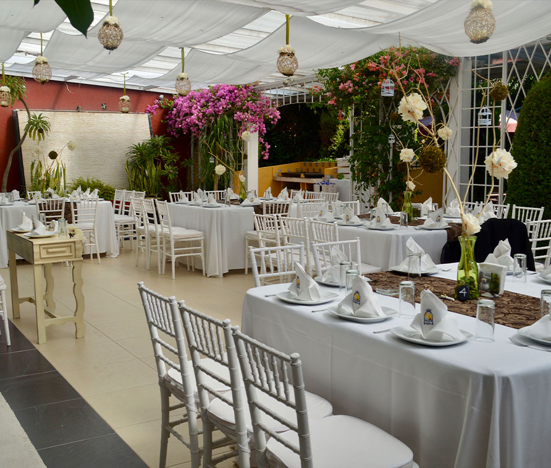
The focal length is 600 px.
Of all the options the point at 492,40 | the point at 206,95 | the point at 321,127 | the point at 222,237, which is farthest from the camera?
the point at 321,127

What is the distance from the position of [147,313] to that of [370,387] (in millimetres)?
1036

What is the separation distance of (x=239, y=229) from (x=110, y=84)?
693 cm

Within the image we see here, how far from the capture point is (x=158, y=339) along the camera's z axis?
9.03ft

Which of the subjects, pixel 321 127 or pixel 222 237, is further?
pixel 321 127

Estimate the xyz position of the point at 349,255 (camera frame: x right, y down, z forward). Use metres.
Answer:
(0.51, 0.14, 4.16)

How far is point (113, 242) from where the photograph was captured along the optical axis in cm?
970

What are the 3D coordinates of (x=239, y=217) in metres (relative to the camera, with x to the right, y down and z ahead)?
(-0.50, -0.23, 8.28)

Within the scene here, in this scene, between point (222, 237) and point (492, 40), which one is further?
point (222, 237)

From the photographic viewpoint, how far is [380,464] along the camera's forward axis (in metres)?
2.01

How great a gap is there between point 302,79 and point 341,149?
657 cm

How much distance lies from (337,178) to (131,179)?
5.26 meters

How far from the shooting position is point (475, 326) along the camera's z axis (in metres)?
2.46

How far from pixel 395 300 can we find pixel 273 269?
5.02 metres

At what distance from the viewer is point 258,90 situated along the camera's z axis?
13977mm

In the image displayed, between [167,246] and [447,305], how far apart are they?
21.4 ft

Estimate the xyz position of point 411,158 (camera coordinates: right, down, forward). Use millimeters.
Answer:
(901, -501, 4000)

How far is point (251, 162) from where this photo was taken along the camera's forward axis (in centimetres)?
1415

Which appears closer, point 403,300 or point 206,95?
point 403,300

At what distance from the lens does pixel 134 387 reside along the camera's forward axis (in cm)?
414

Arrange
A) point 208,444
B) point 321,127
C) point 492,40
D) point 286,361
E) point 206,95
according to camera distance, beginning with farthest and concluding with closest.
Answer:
1. point 321,127
2. point 206,95
3. point 492,40
4. point 208,444
5. point 286,361

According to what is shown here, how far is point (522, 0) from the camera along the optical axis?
233 inches

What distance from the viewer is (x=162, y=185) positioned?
14039mm
